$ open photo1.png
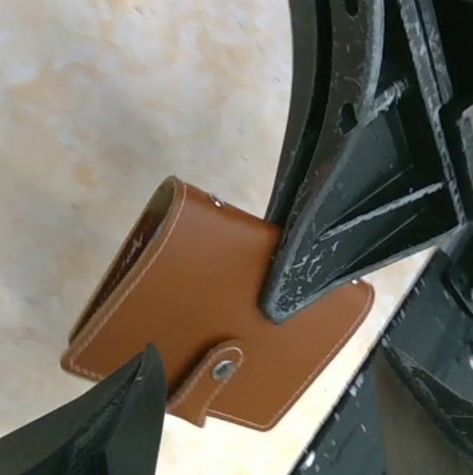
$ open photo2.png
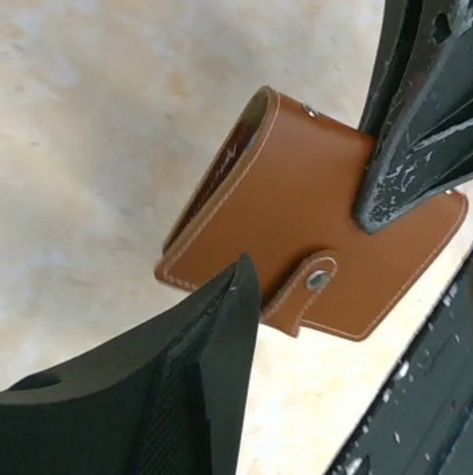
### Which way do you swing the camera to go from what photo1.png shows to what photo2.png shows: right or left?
Left.

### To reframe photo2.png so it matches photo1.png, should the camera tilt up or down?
Up.

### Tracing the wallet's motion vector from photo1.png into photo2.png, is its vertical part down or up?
Up.

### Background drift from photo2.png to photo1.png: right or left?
Left.

